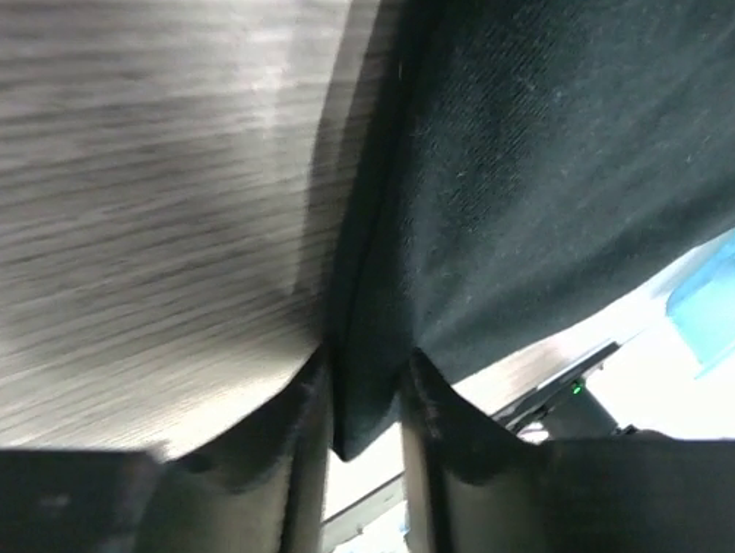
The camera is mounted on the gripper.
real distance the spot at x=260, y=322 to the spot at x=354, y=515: 33.0 cm
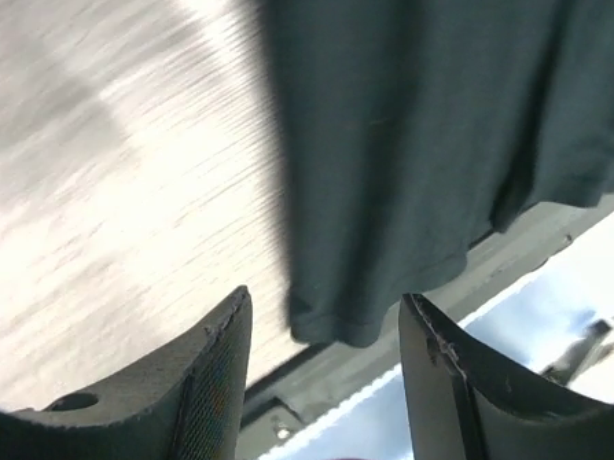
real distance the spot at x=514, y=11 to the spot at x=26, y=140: 18.0 cm
